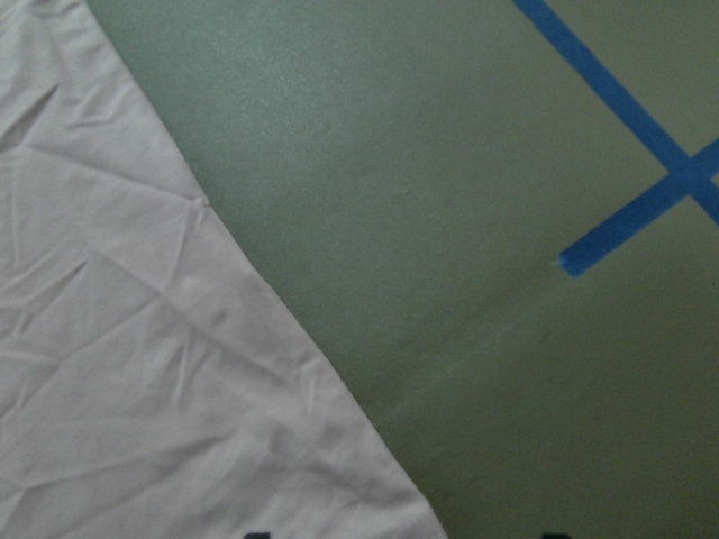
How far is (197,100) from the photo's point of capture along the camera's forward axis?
20.3 centimetres

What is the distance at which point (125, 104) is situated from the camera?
20.2cm

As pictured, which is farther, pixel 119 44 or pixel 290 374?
pixel 119 44

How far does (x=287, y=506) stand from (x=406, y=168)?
0.123 m

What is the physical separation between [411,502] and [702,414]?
0.098m

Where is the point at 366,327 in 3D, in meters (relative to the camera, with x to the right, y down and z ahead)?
(0.002, 0.021, 0.179)

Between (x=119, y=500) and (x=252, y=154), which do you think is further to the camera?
(x=252, y=154)

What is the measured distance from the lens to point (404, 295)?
18.1 centimetres

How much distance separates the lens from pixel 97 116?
0.201m

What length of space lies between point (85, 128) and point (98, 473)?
0.415ft

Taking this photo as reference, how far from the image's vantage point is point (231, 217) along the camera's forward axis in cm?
19.1

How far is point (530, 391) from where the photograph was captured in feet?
0.563

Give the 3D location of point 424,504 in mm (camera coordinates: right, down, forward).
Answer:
(20, 75, 163)

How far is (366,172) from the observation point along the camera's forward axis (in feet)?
0.633

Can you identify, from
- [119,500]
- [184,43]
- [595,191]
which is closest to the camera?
[119,500]

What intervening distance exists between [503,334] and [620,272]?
47 millimetres

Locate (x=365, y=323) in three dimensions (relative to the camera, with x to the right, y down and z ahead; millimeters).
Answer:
(2, 19, 179)

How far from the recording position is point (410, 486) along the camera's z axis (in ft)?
0.541

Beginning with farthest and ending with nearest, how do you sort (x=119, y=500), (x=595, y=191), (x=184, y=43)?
(x=184, y=43), (x=595, y=191), (x=119, y=500)

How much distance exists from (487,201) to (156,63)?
0.463ft

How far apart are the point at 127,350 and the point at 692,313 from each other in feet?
0.635

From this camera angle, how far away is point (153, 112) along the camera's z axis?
0.660ft

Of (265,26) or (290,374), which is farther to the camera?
(265,26)
